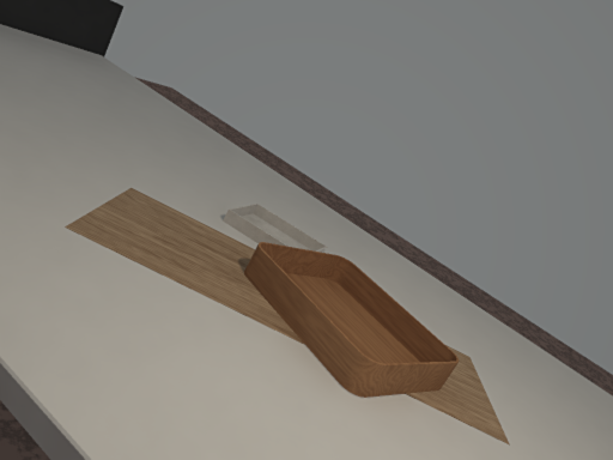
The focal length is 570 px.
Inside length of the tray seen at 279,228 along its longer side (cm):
15 cm
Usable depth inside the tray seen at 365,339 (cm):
4 cm
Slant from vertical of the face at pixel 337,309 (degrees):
90 degrees
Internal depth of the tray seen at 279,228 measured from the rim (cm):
2 cm
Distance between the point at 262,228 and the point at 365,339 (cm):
32 cm
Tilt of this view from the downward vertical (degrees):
74 degrees
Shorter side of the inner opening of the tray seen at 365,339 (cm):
20 cm
